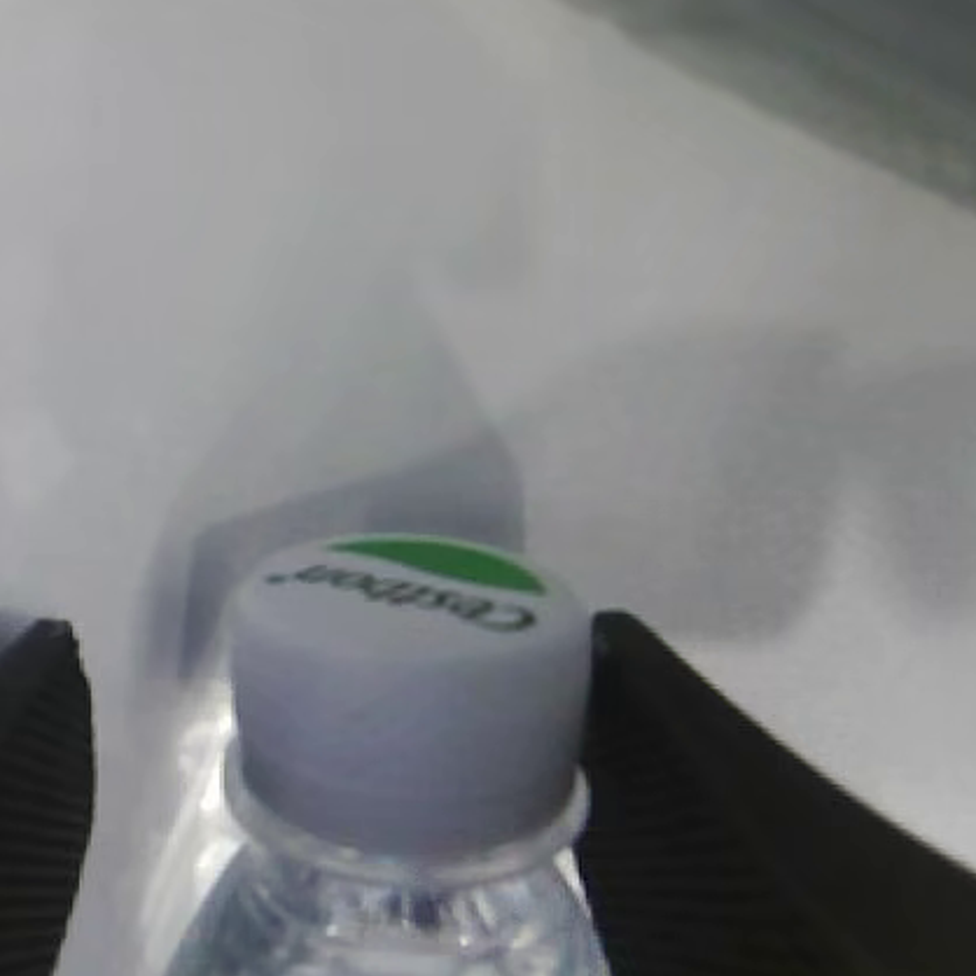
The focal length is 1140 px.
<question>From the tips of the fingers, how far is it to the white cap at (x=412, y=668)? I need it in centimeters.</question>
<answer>2.9 centimeters</answer>
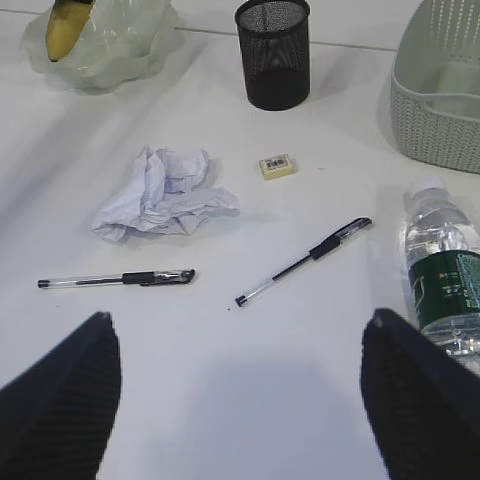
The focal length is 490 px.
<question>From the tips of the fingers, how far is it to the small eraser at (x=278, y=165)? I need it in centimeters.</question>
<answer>41.6 centimeters</answer>
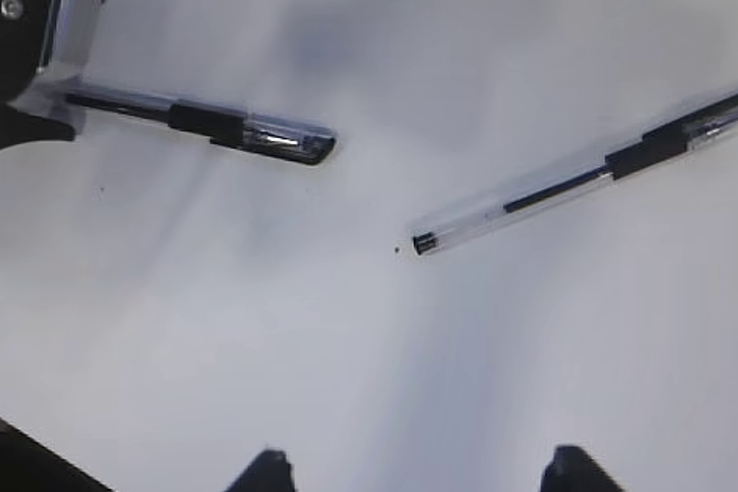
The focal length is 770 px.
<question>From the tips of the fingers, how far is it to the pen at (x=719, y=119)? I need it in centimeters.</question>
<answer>23.3 centimeters</answer>
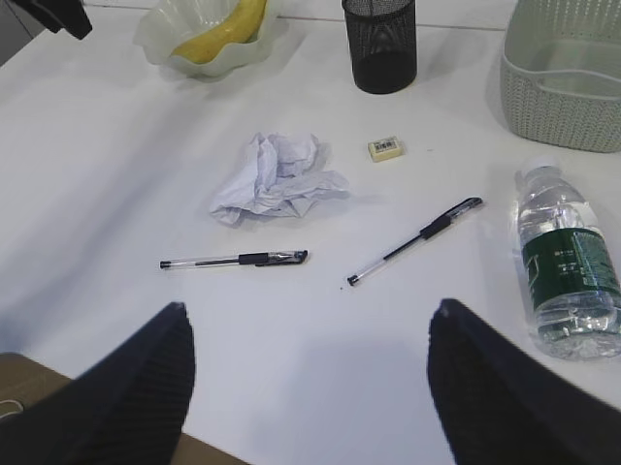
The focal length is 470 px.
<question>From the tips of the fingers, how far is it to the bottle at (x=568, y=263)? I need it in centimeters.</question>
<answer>29.1 centimeters</answer>
